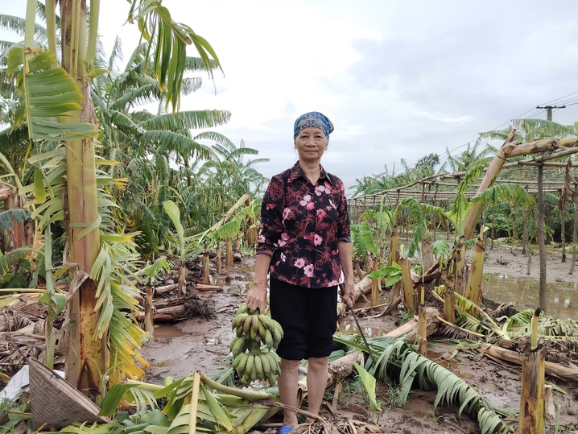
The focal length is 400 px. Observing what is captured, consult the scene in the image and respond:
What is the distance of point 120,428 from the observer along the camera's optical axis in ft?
6.77

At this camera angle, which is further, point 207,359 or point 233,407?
point 207,359

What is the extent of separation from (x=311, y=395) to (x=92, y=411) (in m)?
1.29

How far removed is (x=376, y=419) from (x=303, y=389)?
609 mm

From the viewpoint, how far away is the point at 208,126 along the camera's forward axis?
10692mm

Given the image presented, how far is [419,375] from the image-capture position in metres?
3.55

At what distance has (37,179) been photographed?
2167 millimetres

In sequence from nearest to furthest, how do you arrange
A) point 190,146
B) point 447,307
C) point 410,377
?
point 410,377
point 447,307
point 190,146

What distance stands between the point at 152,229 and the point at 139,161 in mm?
1925

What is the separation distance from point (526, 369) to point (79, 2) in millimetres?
3323

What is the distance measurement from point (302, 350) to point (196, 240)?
297 inches

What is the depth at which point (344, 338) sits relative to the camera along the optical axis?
158 inches

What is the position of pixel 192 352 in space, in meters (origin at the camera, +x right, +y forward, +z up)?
(-1.10, 4.55, -1.55)

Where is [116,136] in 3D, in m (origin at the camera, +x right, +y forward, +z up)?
(-4.04, 9.42, 1.88)

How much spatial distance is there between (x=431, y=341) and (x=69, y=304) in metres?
4.08

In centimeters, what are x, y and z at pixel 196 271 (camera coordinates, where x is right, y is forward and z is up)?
(-227, 983, -135)

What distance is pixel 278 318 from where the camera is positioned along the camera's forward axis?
8.19 ft

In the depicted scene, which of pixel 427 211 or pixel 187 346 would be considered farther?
pixel 427 211

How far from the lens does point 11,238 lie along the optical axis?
7346 millimetres

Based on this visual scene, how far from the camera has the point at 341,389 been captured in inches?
137

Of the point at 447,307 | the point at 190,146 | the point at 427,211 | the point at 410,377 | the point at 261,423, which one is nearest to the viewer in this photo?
the point at 261,423

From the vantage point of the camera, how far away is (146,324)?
498cm

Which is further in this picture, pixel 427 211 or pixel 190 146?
pixel 190 146
